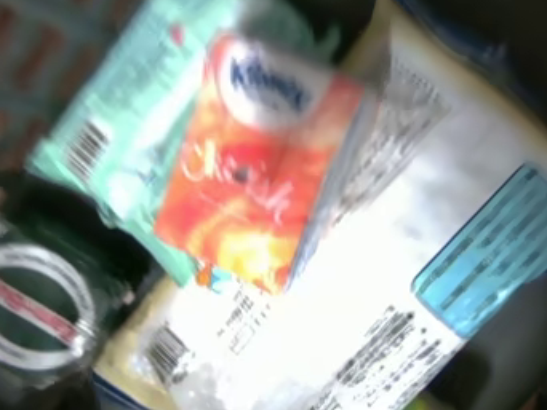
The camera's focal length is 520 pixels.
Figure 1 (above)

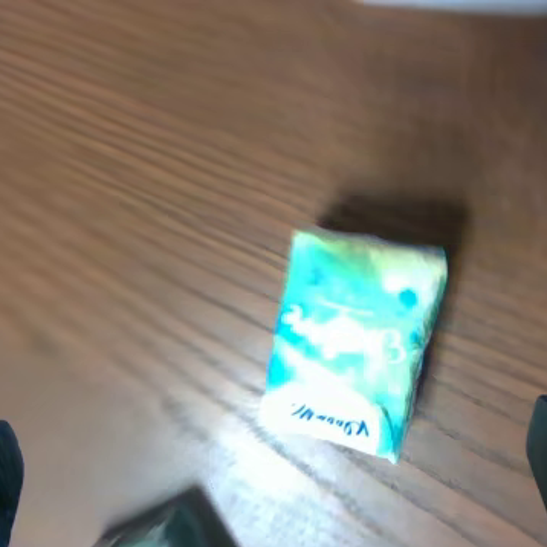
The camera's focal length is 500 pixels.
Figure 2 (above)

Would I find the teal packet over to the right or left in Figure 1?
Left.

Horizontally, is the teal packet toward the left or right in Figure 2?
Right.

